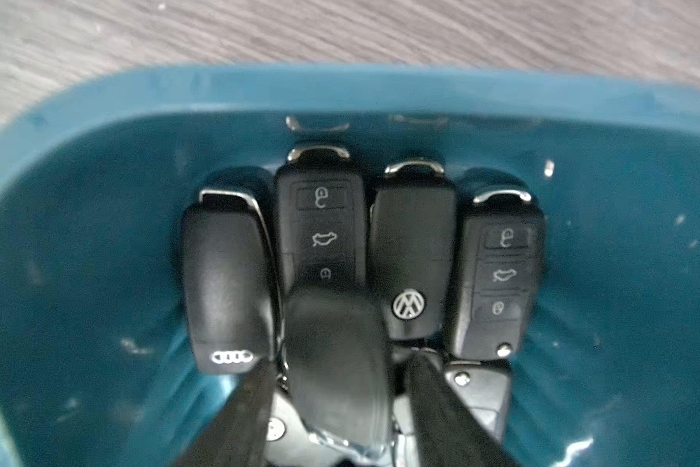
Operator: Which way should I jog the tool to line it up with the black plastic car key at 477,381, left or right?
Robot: right
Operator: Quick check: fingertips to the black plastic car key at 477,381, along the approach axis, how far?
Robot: 0.2 inches
